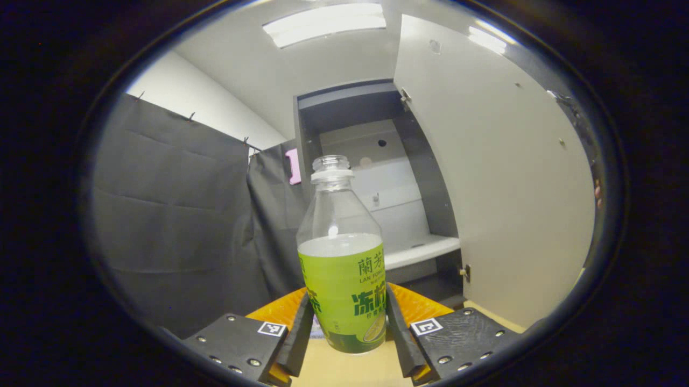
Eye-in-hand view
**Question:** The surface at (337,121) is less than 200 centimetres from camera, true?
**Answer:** yep

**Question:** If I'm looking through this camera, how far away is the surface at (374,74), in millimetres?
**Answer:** Roughly 1738 millimetres.

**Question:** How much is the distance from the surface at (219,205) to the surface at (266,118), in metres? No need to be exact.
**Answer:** About 2.20 metres.

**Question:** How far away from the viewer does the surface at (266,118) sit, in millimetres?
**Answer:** Approximately 2392 millimetres.

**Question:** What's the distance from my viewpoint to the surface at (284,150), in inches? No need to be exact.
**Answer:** Around 53 inches.

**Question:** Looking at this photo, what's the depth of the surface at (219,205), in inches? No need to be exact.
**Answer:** The depth is 36 inches.

